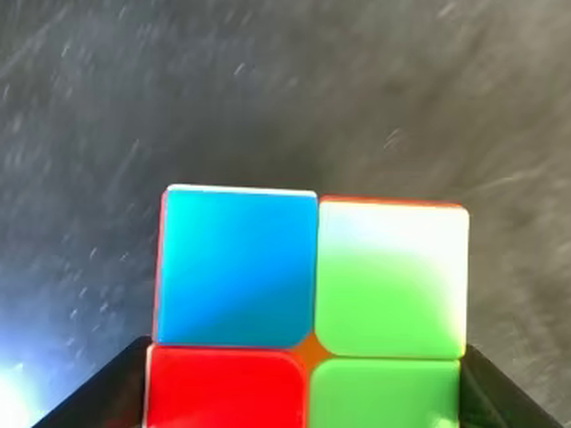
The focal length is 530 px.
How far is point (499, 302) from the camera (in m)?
0.184
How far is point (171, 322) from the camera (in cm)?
7.9
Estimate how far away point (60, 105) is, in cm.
15.5
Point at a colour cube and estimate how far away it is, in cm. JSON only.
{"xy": [308, 348], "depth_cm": 8.0}
